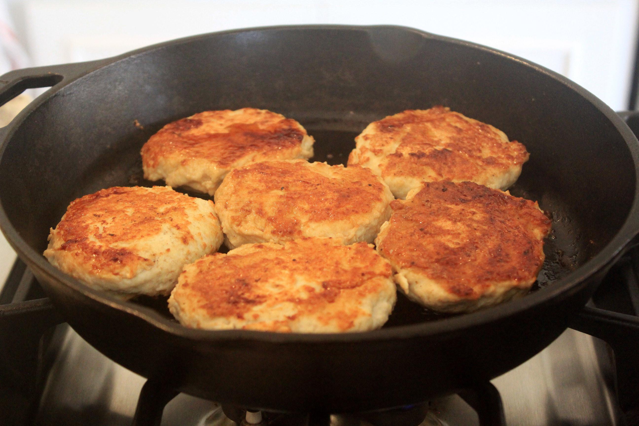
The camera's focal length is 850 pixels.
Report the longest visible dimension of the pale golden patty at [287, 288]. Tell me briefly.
Estimated 9.3 cm.
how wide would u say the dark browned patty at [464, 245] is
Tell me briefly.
Best guess: 7.4 cm.
